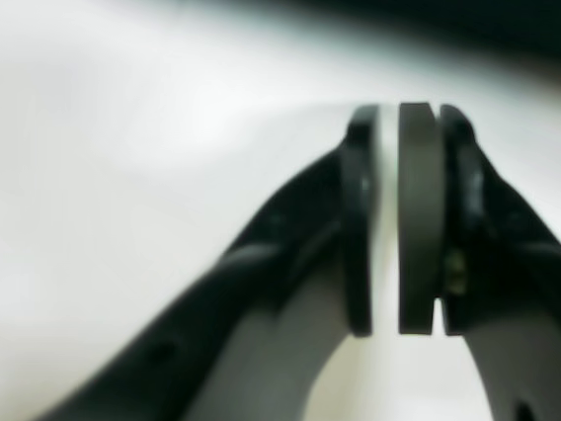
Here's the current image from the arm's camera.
The camera sees the spot at (218, 52) at a depth of 13.2 cm.
The distance from the spot at (297, 2) to the spot at (247, 108) is 2.8 cm.
The distance from the camera to the spot at (297, 2) is 12.3 cm.
Looking through the camera, the spot at (0, 224) is about 16.7 cm away.
